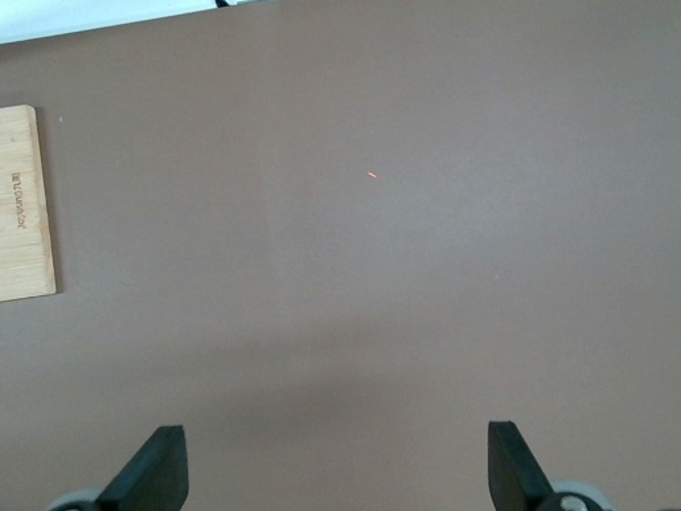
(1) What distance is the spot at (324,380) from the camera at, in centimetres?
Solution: 62.9 centimetres.
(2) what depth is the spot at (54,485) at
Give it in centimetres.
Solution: 66.1 centimetres.
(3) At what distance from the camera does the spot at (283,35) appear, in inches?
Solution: 25.0 inches.
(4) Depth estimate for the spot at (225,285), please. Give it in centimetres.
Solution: 64.2 centimetres.
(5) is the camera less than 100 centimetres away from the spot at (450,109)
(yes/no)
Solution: Yes.
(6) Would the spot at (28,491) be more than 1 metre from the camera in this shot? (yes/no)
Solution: No.
